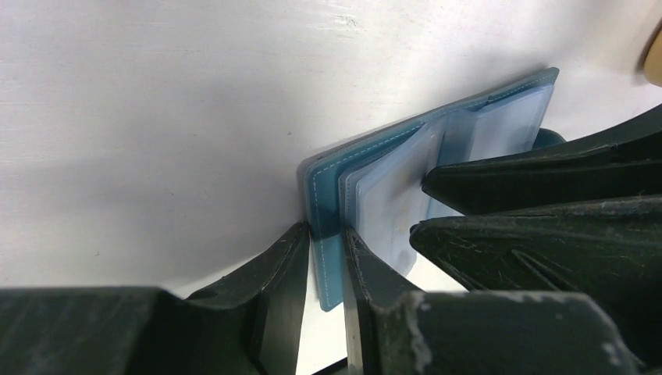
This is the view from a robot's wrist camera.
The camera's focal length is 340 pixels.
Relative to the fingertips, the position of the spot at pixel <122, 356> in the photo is lower.
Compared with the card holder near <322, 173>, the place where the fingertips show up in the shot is lower.
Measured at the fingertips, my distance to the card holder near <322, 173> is 3.0 cm.
